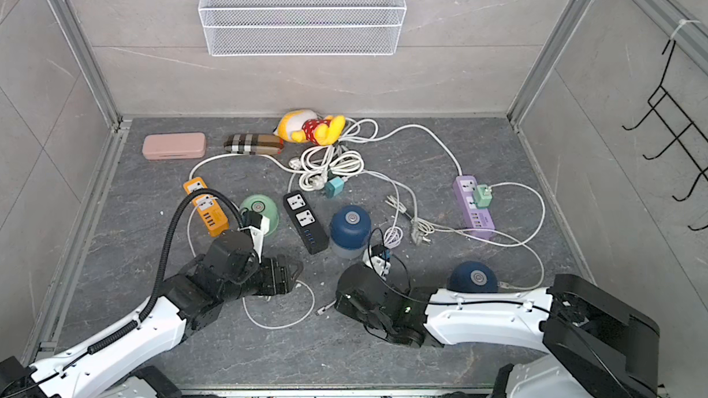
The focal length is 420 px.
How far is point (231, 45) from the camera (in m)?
0.983
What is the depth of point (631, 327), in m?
0.462
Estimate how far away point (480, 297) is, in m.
0.563
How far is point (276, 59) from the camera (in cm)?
112.0
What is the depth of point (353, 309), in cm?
76.8
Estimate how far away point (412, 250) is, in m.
0.964
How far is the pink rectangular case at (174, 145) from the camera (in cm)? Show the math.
True size ≈ 17.2 cm
Edge pixels: (142, 146), (205, 144)
Size in the image = √((205 − 142)² + (146 − 144)²) = 63 px
Depth = focal length × true size ÷ size in the image = 420 × 17.2 ÷ 63 = 114.7 cm
